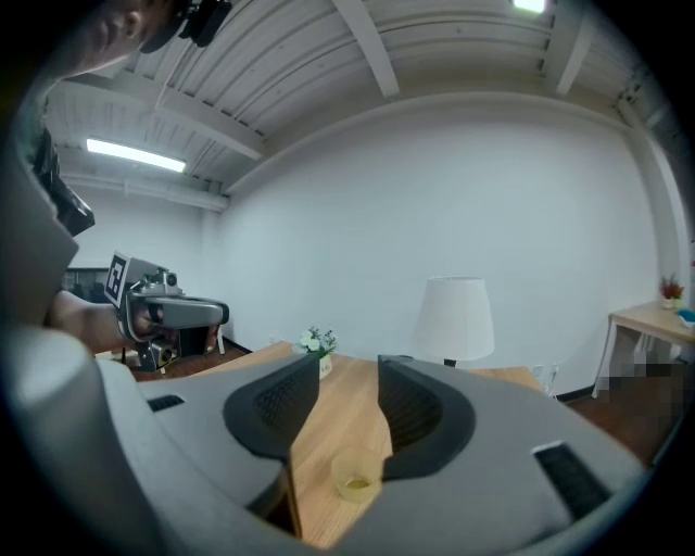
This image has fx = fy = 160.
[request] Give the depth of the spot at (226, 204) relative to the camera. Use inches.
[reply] That's 77.5 in.
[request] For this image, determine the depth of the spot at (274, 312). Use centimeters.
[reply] Roughly 153.0 cm.
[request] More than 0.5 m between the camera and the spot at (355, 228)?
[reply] yep
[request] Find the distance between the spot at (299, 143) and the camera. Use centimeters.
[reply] 125.5 cm or so.
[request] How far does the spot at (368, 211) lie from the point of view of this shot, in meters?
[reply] The spot at (368, 211) sits about 1.060 m away.
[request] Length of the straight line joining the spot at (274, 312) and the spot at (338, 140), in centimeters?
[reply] The distance is about 165.8 cm.
